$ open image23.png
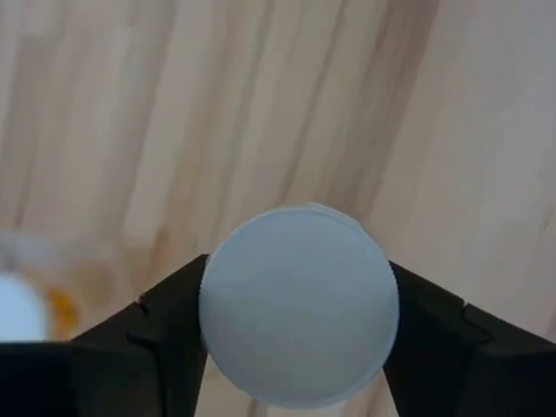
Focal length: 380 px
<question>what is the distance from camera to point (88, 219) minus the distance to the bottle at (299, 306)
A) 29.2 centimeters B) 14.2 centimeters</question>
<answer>B)</answer>
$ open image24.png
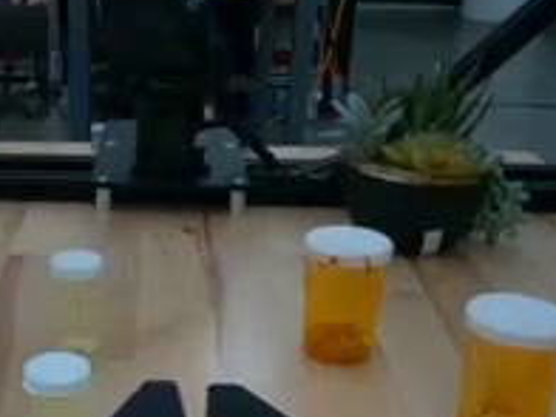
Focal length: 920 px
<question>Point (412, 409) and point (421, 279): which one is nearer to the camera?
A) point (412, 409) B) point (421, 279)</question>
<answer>A)</answer>
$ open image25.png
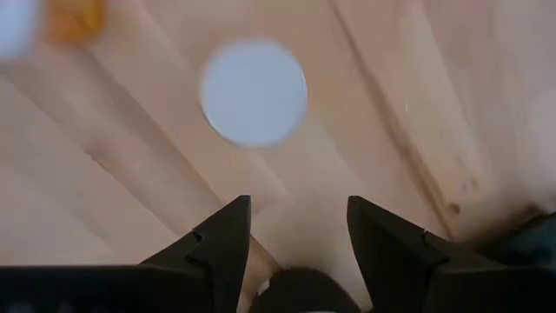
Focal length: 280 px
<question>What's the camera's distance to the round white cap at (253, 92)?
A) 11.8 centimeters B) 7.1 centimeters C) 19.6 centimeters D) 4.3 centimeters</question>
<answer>A)</answer>
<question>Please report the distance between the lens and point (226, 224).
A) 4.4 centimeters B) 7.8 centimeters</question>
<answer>B)</answer>
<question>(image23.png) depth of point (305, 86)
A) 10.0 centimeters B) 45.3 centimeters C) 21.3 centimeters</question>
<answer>C)</answer>
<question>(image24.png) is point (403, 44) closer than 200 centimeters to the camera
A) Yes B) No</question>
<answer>B)</answer>
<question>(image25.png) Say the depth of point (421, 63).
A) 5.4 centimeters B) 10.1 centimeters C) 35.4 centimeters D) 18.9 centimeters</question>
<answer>D)</answer>
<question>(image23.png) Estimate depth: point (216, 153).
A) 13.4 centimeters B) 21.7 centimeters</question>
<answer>B)</answer>
